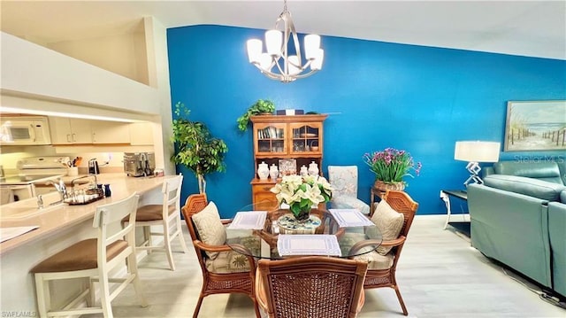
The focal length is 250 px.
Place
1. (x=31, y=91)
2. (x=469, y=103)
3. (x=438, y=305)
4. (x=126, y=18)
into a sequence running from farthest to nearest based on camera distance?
(x=469, y=103) → (x=126, y=18) → (x=438, y=305) → (x=31, y=91)

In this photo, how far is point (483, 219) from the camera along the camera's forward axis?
107 inches

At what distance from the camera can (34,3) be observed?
8.83 ft

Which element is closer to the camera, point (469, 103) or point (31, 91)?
point (31, 91)

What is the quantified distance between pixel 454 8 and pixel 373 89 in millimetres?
1399

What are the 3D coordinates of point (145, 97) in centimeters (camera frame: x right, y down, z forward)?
(-174, -77, 322)

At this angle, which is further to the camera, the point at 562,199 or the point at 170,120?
the point at 170,120

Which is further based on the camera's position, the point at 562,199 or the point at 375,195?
the point at 375,195

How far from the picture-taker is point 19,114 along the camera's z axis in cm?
360

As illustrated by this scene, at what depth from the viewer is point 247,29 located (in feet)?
12.8

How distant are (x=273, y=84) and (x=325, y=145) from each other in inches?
49.6

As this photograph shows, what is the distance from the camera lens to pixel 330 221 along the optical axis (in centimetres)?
216

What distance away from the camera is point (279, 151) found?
3.86 meters

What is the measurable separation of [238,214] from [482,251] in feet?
8.86

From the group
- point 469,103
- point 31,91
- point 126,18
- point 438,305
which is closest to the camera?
point 31,91

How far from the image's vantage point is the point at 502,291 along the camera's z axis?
2.26 meters

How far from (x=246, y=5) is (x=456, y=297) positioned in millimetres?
3779

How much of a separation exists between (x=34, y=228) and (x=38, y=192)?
2182 mm

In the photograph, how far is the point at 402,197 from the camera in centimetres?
228

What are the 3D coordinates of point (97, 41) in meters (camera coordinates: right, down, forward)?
(-2.74, -1.74, 3.76)

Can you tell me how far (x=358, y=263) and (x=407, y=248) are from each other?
2.52 m

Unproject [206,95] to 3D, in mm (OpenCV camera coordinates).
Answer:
(-1200, -998, 3988)

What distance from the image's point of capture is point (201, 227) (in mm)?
1904
